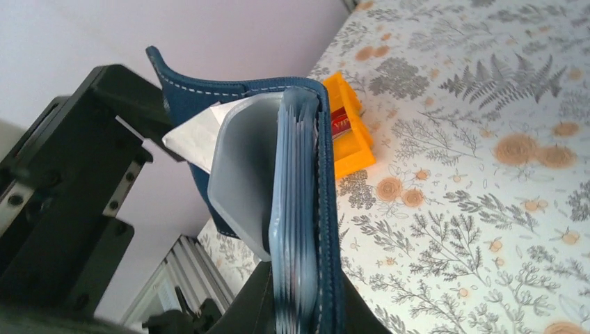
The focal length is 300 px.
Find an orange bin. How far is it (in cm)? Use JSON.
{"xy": [359, 161], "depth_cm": 48.2}
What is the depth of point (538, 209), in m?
0.345
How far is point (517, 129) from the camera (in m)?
0.395
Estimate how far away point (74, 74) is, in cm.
49.2
